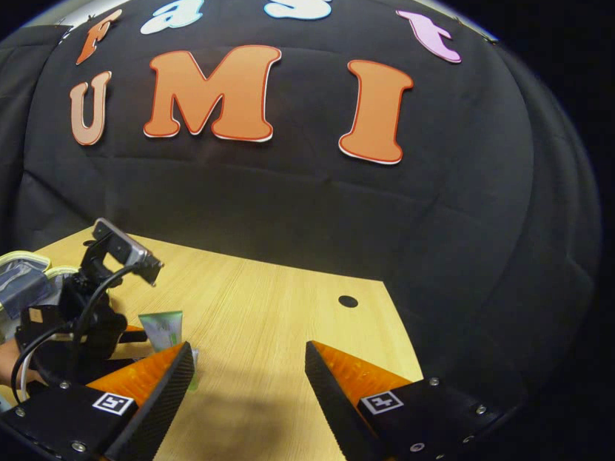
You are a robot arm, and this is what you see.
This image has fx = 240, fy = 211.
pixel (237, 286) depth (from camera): 55 cm
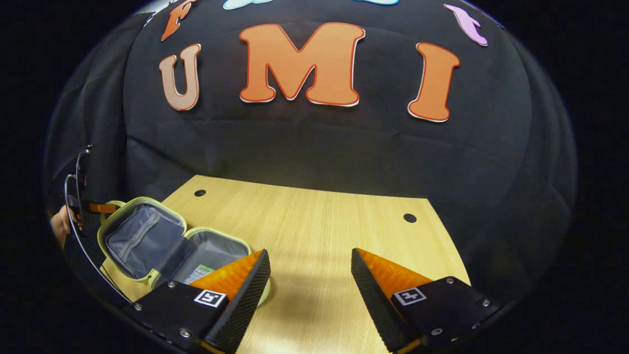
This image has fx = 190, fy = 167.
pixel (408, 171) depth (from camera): 60 cm
